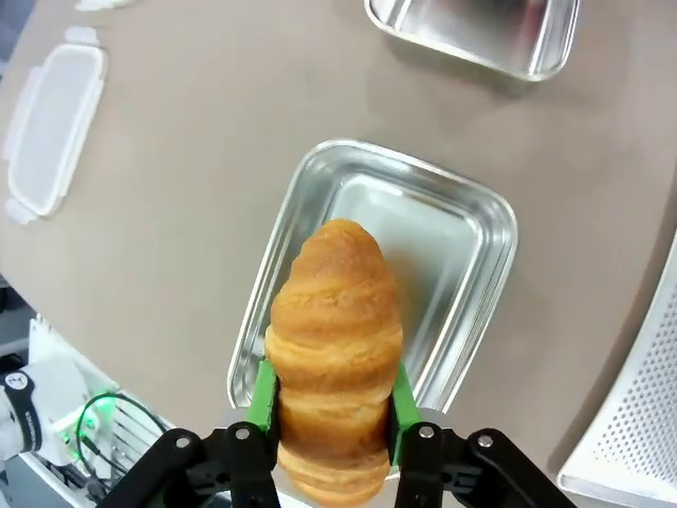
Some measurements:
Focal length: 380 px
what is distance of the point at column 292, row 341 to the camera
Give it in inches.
The point at column 292, row 341 has a depth from the camera of 4.6 in.

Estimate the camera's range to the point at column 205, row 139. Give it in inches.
The point at column 205, row 139 has a depth from the camera of 10.9 in.

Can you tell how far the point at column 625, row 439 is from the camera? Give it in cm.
The point at column 625, row 439 has a depth from the camera of 22.1 cm.

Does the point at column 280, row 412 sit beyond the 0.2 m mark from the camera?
no

